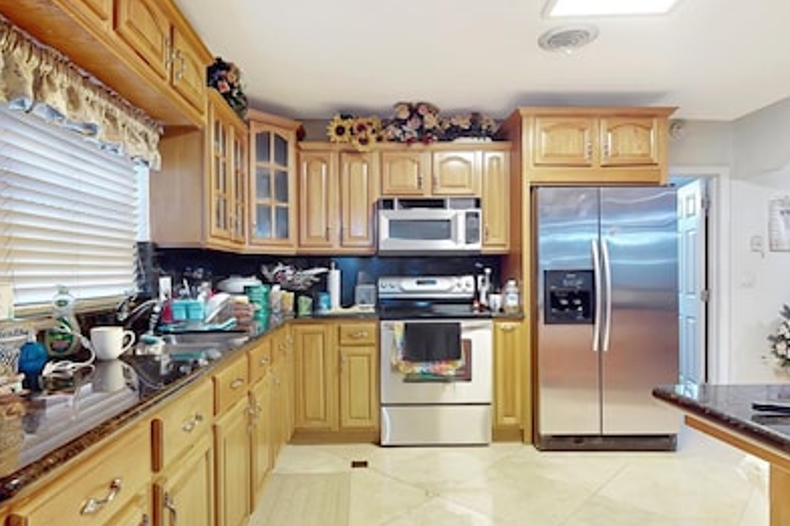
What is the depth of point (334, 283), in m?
3.596
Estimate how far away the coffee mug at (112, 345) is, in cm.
152.4
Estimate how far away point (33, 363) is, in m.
1.224
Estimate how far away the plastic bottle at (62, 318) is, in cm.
150.9
